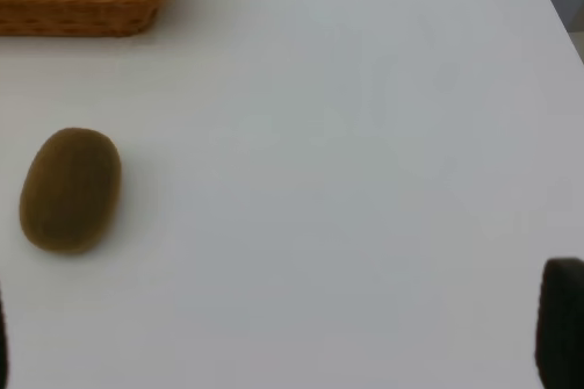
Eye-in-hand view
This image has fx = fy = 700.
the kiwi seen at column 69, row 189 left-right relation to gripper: Left.
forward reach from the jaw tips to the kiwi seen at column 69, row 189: 10.6 in.
